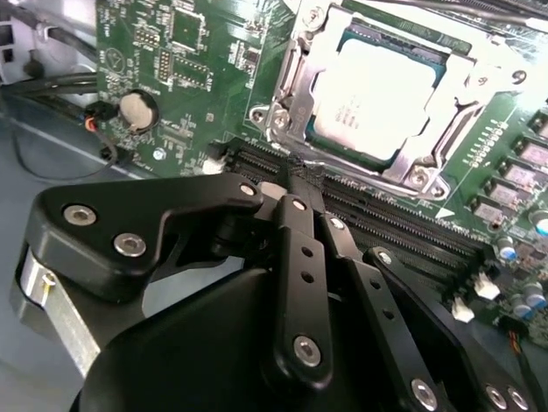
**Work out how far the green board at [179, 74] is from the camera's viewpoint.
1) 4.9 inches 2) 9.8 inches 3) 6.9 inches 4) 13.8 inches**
3)

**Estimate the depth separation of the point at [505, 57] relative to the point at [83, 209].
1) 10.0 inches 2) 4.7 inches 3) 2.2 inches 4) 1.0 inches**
3)

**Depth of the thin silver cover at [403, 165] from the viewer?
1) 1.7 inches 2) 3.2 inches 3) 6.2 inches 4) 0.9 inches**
3)

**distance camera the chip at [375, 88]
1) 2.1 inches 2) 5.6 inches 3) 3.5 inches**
2)

